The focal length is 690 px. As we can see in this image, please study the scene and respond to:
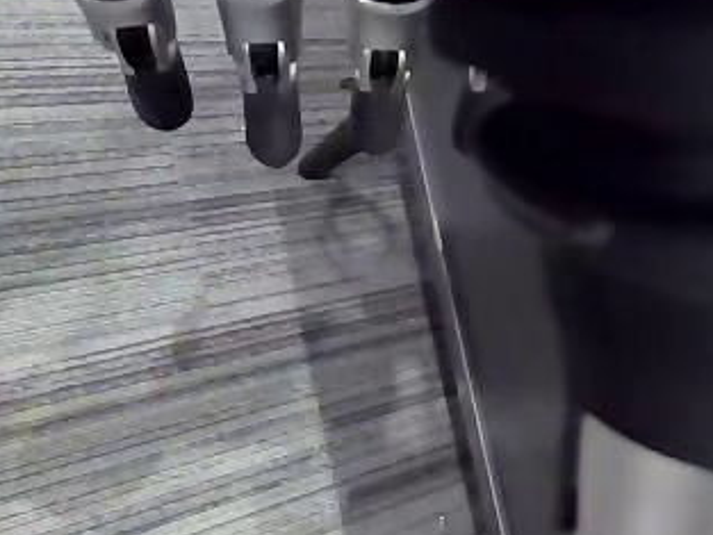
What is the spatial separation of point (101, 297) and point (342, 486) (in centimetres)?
28.4

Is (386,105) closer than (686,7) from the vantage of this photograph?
No

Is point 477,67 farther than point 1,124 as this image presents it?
No

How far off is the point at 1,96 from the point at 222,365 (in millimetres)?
289

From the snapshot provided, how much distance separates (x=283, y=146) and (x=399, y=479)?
55.0 centimetres

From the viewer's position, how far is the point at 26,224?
547 mm

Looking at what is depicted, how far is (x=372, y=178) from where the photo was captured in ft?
2.296

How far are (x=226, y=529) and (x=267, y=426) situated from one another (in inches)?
3.61

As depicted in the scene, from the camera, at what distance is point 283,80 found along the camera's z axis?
6.56 inches

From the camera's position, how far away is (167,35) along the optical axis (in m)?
0.148

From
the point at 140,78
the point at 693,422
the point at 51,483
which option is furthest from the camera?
the point at 51,483

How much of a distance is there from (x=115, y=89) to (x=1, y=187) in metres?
0.126

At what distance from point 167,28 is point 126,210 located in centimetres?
46.4

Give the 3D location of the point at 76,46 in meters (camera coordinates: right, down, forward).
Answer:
(-0.240, -0.189, 0.575)

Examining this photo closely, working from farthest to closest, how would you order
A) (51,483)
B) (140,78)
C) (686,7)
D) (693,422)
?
(51,483) → (140,78) → (693,422) → (686,7)

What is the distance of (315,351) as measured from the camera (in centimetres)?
65.5

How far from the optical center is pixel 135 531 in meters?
0.568

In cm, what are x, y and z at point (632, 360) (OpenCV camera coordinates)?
(3.0, 1.0, 7.5)

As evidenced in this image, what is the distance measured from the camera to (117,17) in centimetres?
13.4

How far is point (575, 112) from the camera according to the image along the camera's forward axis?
0.064 metres

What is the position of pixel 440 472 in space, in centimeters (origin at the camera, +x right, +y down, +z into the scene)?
(8.5, 20.9, 71.0)

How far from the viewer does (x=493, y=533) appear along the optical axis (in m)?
0.736

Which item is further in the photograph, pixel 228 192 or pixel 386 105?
pixel 228 192
